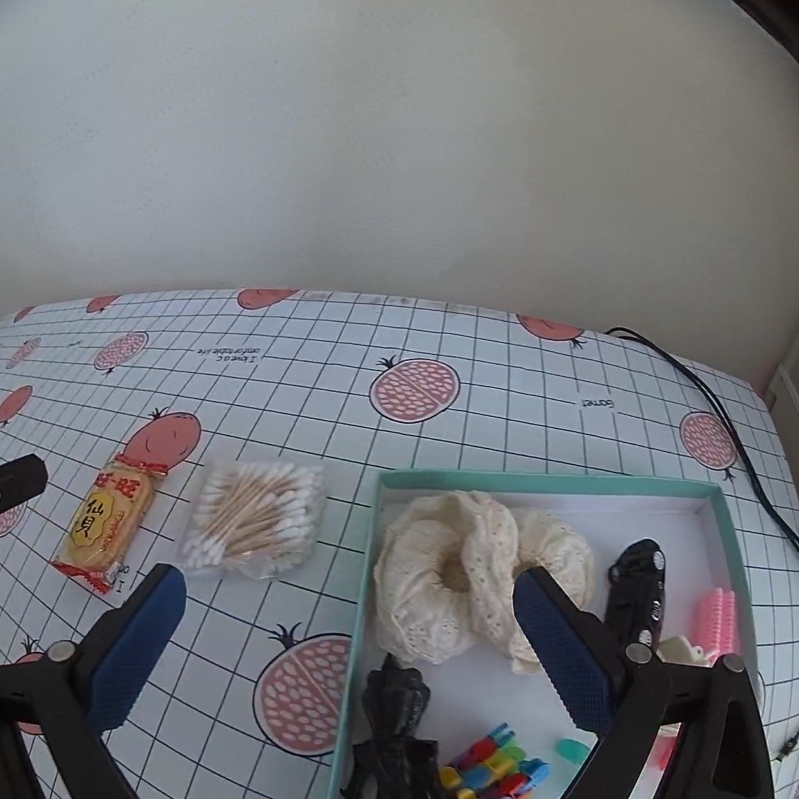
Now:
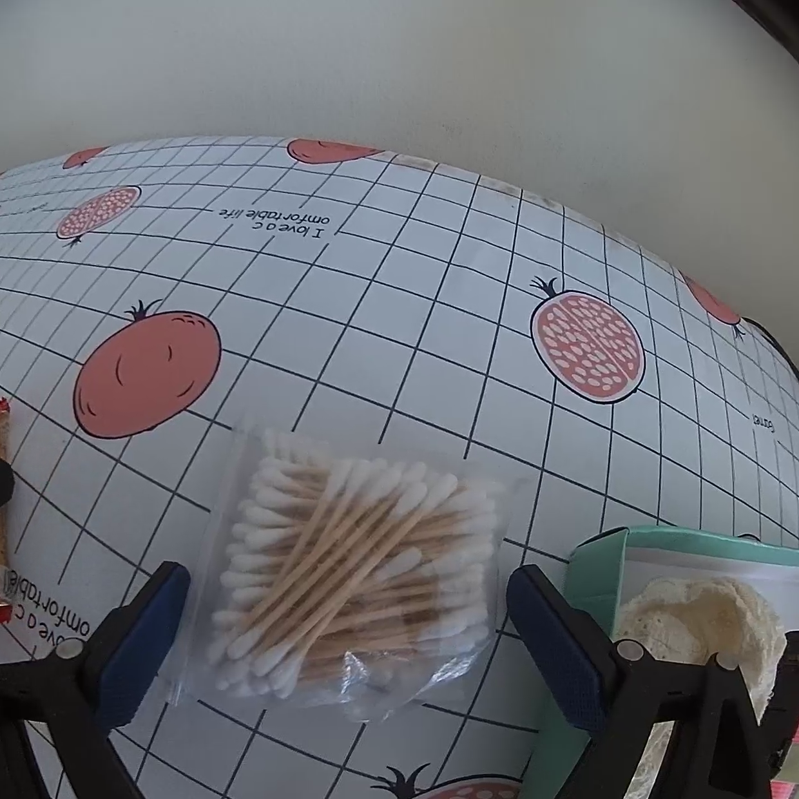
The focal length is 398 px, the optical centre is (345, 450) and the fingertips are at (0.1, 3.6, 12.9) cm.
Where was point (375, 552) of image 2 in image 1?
[255, 496]
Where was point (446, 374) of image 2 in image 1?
[313, 426]
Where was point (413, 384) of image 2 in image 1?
[295, 433]
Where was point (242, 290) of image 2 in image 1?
[211, 398]
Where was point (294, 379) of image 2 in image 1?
[236, 439]
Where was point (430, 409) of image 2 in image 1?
[303, 444]
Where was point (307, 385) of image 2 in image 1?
[242, 441]
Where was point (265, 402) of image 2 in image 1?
[221, 452]
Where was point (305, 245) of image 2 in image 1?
[245, 368]
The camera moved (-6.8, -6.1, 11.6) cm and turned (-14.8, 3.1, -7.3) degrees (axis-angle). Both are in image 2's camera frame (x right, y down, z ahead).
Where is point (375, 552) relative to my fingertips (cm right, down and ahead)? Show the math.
Match in image 1: (255, 496)
Lens distortion: small
Corrected for the turn = (255, 496) rotated by (14.8, -3.1, 7.3) degrees = (233, 379)
Parallax in y = 379 - 552 = -173 px
Pixels from centre = 379 - 450 = -71 px
Depth = (focal length * move down - pixels from centre * move ahead) / parallax = (398 * (-6.1) - (-71) * 11.6) / (-173) = (-2427.8 - (-823.6)) / (-173) = -1604.2 / (-173) = 9.3 cm
Right of the camera = (x - centre x) * depth / focal length = (375 - 345) * 9.3 / 398 = 0.7 cm
Down from the camera = (y - centre y) * depth / focal length = (552 - 450) * 9.3 / 398 = 2.4 cm
From the fingertips = (right, down, depth) - fingertips = (0.7, 2.4, 9.3) - (0.1, 3.6, 12.9) = (0.6, -1.2, -3.6) cm
Between the fingers? no
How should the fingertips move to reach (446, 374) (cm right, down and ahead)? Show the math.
Match in image 1: (313, 426)
Lens distortion: small
Corrected for the turn = (313, 426) rotated by (14.8, -3.1, 7.3) degrees = (299, 313)
Parallax in x = 299 - 446 = -147 px
Pixels from centre = 299 - 345 = -46 px
Depth = (focal length * move right - pixels from centre * move ahead) / parallax = (398 * (-6.8) - (-46) * 11.6) / (-147) = (-2706.4 - (-533.6)) / (-147) = -2172.8 / (-147) = 14.8 cm
Right of the camera ≈ 3.9 cm
Down from the camera ≈ -2.9 cm
From the fingertips = (right, down, depth) - fingertips = (3.9, -2.9, 14.8) - (0.1, 3.6, 12.9) = (3.8, -6.5, 1.9) cm
Between the fingers? no
